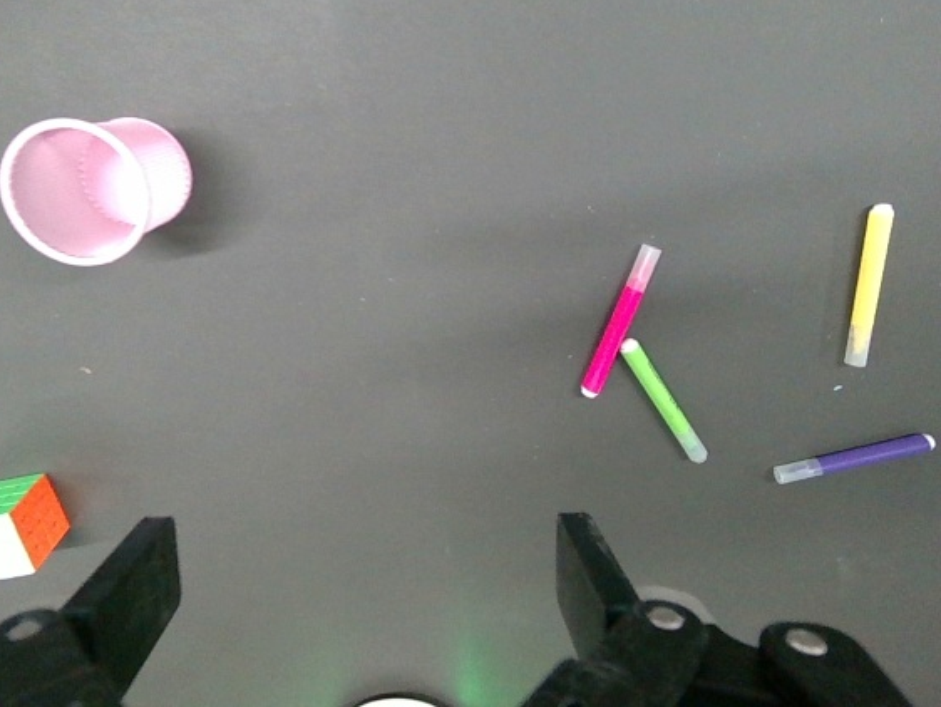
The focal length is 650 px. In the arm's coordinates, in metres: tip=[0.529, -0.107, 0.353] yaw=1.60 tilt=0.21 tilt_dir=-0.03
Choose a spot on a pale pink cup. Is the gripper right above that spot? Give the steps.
Pale pink cup: pixel (96, 188)
Spot straight below the gripper: (402, 257)
Offset right in the image: about -0.228 m
Offset up in the image: about 0.059 m
Image right, in the arm's axes = (cos(yaw), sin(yaw)) = (cos(1.60), sin(1.60)) = (-0.029, 1.000)
Image up, in the arm's axes = (-sin(yaw), cos(yaw)) = (-1.000, -0.029)
Move = offset right * image right + offset up * image up = -0.228 * (-0.029, 1.000) + 0.059 * (-1.000, -0.029) = (-0.052, -0.230) m
Goal = tip + move = (0.529, -0.107) + (-0.052, -0.230) = (0.477, -0.337) m
Distance to move = sqrt((-0.052)^2 + (-0.230)^2) = 0.236 m
Lined up (within 0.02 m)? 0.236 >= 0.02, so no
